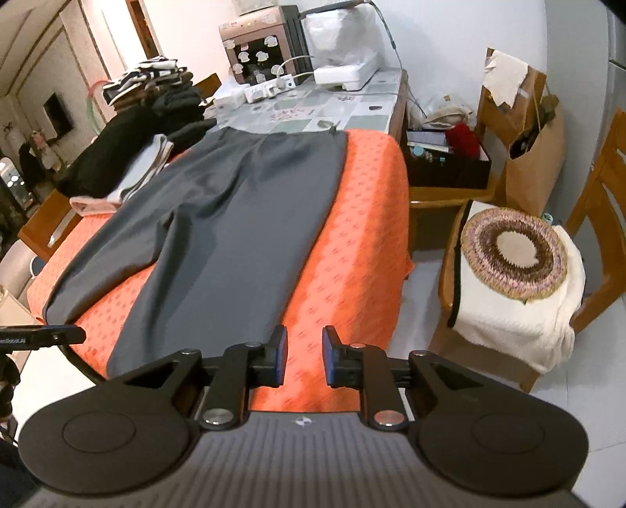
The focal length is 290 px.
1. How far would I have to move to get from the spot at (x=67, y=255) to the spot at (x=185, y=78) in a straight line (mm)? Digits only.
610
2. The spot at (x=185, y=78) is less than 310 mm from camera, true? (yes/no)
no
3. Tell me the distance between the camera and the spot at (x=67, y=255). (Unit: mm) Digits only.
550
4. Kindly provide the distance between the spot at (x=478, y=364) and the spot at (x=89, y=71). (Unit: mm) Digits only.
4091
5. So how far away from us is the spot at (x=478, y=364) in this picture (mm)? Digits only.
865
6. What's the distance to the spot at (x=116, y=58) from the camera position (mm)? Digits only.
1909
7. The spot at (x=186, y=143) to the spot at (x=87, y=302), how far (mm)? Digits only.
548
